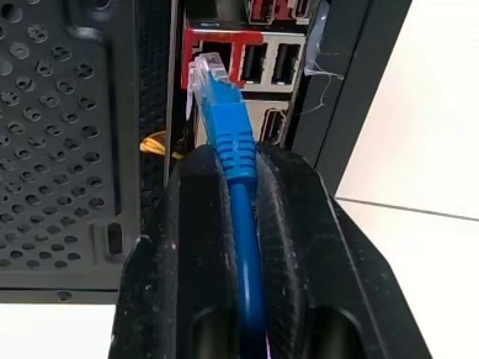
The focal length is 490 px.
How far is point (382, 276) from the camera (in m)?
0.062
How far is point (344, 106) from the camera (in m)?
0.144
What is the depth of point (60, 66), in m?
0.128
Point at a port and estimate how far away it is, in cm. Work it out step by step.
Pixel: (287, 53)
Edge pixels: (281, 84), (289, 44)
Apparent size = sqrt((289 - 281)^2 + (84 - 44)^2) = 41 px
True size ≈ 1.2 cm
Depth = focal length * true size / apparent size = 490 * 1.2 / 41 = 14.3 cm
